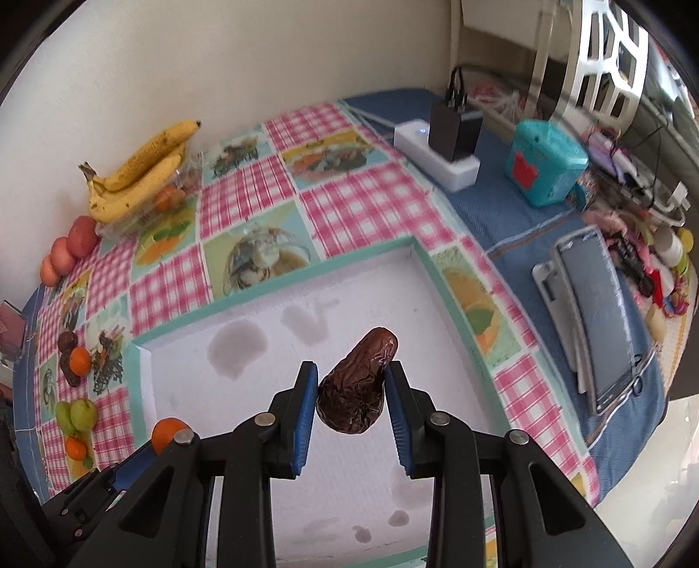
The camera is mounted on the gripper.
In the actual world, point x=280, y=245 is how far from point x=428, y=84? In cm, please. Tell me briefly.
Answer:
About 48.8 cm.
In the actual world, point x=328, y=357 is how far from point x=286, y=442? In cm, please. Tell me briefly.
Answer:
About 13.7 cm.
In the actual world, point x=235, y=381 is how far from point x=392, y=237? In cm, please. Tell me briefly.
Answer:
About 19.2 cm.
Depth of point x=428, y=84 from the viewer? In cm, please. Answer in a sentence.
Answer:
It's 41.0 cm away.
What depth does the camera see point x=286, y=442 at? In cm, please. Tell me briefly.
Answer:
Looks like 7.0 cm.
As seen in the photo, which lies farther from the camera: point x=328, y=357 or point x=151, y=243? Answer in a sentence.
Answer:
Point x=151, y=243 is more distant.
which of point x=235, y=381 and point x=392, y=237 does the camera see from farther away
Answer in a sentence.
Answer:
I think point x=392, y=237.
